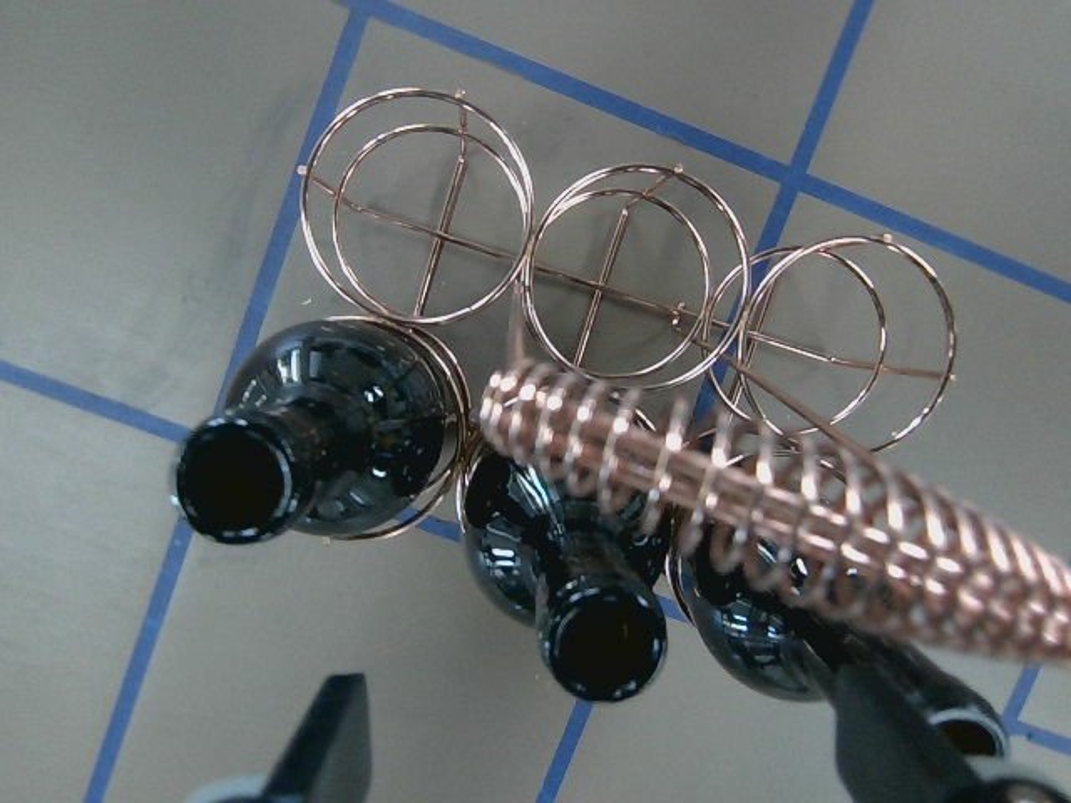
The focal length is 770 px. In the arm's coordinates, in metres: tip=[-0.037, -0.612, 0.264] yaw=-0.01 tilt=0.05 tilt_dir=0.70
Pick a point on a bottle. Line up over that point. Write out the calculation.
Bottle: at (340, 427)
Spot straight below the gripper: (590, 660)
Gap right in the picture ~ -0.061 m
Gap up in the picture ~ 0.051 m
Picture right, in the arm's axes = (cos(yaw), sin(yaw)) = (cos(-0.01), sin(-0.01)) = (1.000, -0.010)
Picture up, in the arm's axes = (-sin(yaw), cos(yaw)) = (0.010, 1.000)
Move = gap right * picture right + gap up * picture up = -0.061 * (1.000, -0.010) + 0.051 * (0.010, 1.000) = (-0.060, 0.052) m
Target = tip + move = (-0.037, -0.612) + (-0.060, 0.052) = (-0.097, -0.560) m
Length of the move = sqrt((-0.060)**2 + 0.052**2) = 0.079 m
Lined up to begin with (within 0.02 m)? 0.079 >= 0.02, so no
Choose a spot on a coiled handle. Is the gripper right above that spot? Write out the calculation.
Coiled handle: at (906, 564)
Spot straight below the gripper: (590, 660)
Gap right in the picture ~ 0.038 m
Gap up in the picture ~ 0.039 m
Picture right, in the arm's axes = (cos(yaw), sin(yaw)) = (cos(-0.01), sin(-0.01)) = (1.000, -0.010)
Picture up, in the arm's axes = (-sin(yaw), cos(yaw)) = (0.010, 1.000)
Move = gap right * picture right + gap up * picture up = 0.038 * (1.000, -0.010) + 0.039 * (0.010, 1.000) = (0.038, 0.039) m
Target = tip + move = (-0.037, -0.612) + (0.038, 0.039) = (0.001, -0.573) m
Length of the move = sqrt(0.038**2 + 0.039**2) = 0.054 m
Lined up (within 0.02 m)? 0.054 >= 0.02, so no
